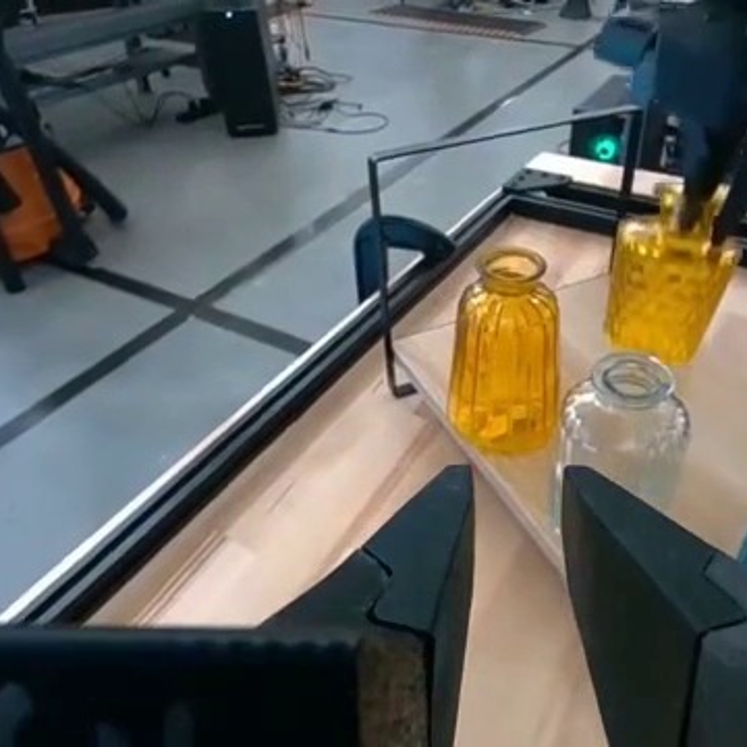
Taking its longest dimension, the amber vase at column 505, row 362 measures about 0.116 m.
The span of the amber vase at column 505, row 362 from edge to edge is 0.055 m.
